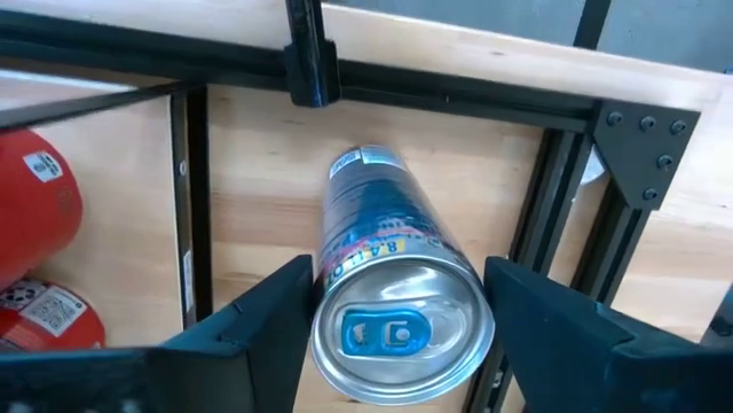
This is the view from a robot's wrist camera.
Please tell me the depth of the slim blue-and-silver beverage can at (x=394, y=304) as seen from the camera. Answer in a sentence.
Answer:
The slim blue-and-silver beverage can at (x=394, y=304) is at a depth of 0.098 metres.
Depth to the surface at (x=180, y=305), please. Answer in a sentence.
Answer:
In this image, the depth of the surface at (x=180, y=305) is roughly 0.198 metres.
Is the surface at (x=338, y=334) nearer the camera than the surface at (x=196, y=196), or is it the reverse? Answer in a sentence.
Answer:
Of the two, the surface at (x=338, y=334) and the surface at (x=196, y=196), the one nearest the camera is the surface at (x=338, y=334).
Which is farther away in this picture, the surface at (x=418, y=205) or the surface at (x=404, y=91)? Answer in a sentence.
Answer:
Ranking the surface at (x=418, y=205) and the surface at (x=404, y=91) by depth, the farther comes out as the surface at (x=404, y=91).
